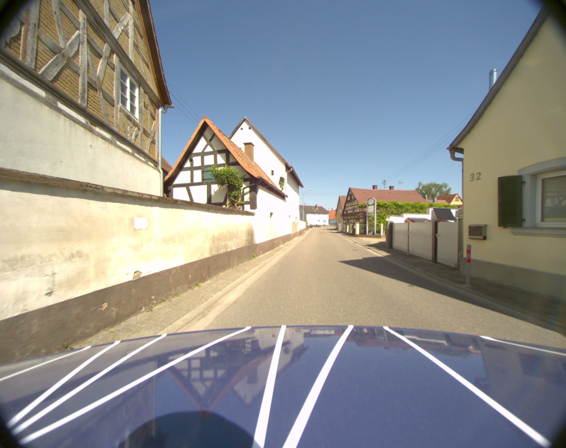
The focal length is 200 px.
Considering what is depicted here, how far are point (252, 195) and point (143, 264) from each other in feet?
19.0

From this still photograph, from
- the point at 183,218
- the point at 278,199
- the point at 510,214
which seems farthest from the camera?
the point at 278,199

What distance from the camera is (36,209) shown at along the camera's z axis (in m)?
2.07

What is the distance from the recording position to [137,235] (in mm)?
3167

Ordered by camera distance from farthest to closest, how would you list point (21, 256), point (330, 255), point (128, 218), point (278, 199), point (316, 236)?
point (316, 236) > point (278, 199) > point (330, 255) > point (128, 218) > point (21, 256)

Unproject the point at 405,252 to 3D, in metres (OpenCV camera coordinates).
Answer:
(5.90, 1.29, 9.63)

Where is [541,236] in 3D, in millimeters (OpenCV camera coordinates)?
(5409, 212, 4170)

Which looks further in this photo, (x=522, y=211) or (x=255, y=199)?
(x=255, y=199)

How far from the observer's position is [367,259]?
799cm

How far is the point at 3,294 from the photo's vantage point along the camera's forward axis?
181 cm

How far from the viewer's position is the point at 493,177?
4.99 meters

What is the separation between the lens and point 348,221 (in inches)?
1302

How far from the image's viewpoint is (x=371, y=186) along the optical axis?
32.0 meters

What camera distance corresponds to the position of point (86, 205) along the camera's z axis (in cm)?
250

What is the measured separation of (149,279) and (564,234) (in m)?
7.76

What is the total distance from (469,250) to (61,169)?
879 centimetres

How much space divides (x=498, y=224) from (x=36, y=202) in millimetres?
8376

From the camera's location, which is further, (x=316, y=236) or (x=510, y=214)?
(x=316, y=236)

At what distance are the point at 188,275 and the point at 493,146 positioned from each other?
7973mm

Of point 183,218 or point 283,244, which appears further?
point 283,244

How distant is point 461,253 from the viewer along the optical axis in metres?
5.90

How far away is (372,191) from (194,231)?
31620 millimetres

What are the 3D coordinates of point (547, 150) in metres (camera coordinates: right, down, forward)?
(5.35, -1.53, 4.04)
